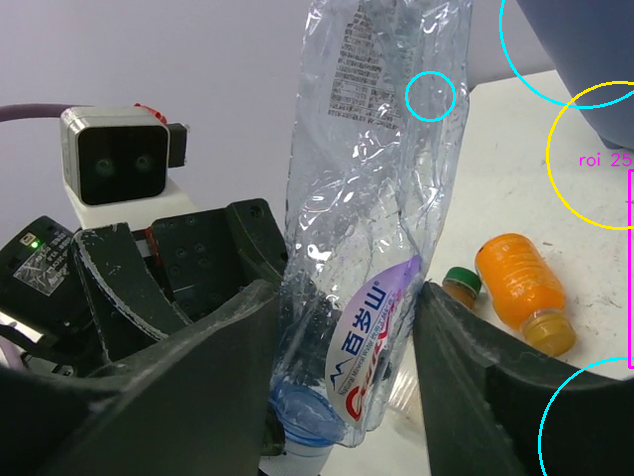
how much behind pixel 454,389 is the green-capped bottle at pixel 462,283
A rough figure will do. 362 millimetres
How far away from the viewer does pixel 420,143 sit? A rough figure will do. 119 millimetres
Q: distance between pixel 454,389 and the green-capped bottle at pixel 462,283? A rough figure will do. 384 millimetres
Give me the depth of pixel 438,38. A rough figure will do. 114 millimetres
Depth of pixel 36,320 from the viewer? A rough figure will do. 252 millimetres
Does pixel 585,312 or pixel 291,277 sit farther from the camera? Pixel 585,312
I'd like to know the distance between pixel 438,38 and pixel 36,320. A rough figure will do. 254 millimetres
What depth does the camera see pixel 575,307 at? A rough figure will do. 380 millimetres
